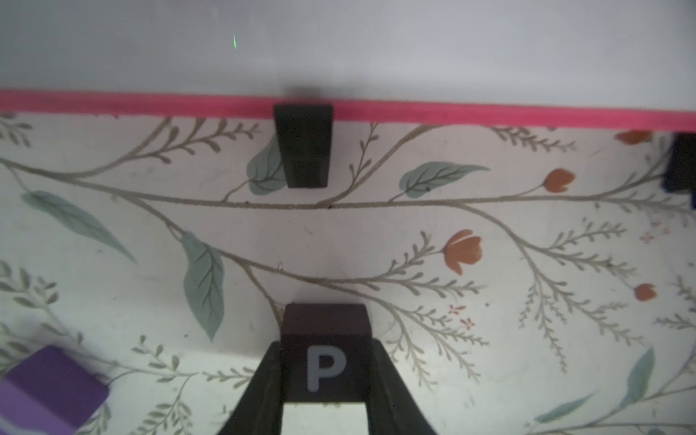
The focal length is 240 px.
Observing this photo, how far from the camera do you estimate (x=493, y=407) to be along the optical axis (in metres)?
0.109

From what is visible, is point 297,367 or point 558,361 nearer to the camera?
point 297,367

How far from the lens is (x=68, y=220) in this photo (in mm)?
90

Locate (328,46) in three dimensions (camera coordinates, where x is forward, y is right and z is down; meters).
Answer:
(0.077, -0.001, -0.050)

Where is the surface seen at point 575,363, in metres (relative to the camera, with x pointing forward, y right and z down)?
(0.106, 0.106, 0.060)

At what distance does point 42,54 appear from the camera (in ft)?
0.253

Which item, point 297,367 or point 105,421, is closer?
point 297,367

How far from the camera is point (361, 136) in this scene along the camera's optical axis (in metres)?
0.088

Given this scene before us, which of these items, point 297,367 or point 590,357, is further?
point 590,357

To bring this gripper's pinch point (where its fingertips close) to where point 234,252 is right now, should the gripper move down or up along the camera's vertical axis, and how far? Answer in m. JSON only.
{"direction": "up", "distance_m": 0.037}

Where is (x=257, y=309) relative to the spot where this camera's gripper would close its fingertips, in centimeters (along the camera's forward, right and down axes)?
(0.4, -3.0, -1.5)

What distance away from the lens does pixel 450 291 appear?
0.323ft

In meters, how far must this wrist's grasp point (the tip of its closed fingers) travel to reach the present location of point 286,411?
0.039

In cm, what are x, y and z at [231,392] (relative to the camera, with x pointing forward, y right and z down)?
(10.6, -4.3, 7.2)

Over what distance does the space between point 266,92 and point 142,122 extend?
0.044 metres

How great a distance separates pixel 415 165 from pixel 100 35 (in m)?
0.109

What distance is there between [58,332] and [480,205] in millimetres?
174

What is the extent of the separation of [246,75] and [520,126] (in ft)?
0.323

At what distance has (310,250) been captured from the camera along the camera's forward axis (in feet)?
0.312

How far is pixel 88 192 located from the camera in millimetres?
89

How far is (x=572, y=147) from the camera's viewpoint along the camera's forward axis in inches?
3.57

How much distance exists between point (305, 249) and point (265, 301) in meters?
0.026

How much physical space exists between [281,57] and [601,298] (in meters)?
0.153

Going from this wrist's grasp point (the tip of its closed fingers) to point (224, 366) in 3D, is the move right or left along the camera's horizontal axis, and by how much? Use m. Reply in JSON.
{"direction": "left", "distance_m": 0.045}

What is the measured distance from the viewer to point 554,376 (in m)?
0.107
